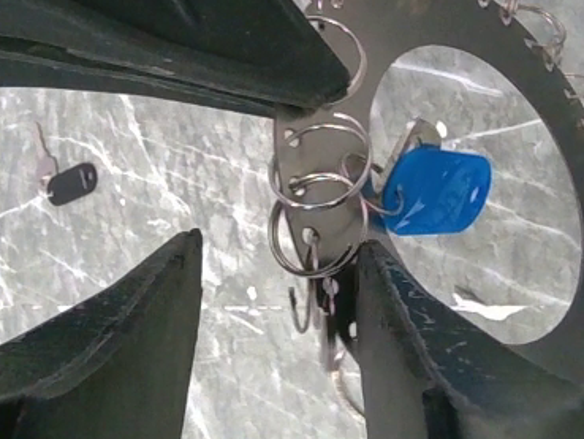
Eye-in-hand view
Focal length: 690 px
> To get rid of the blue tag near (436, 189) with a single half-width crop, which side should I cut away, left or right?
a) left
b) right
b
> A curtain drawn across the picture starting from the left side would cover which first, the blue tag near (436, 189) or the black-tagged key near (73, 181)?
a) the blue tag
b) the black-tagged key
b
